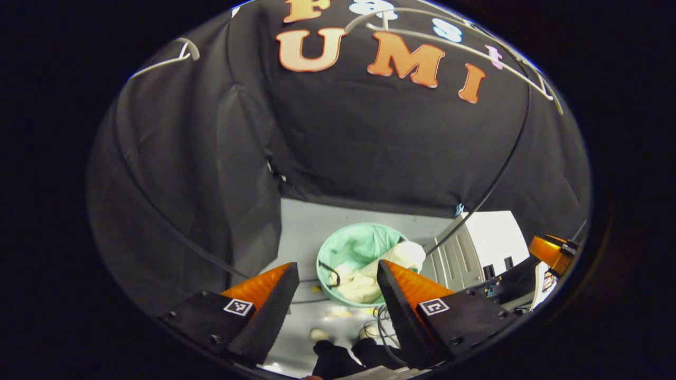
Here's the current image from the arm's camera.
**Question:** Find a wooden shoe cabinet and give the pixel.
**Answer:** There isn't a wooden shoe cabinet in this view.

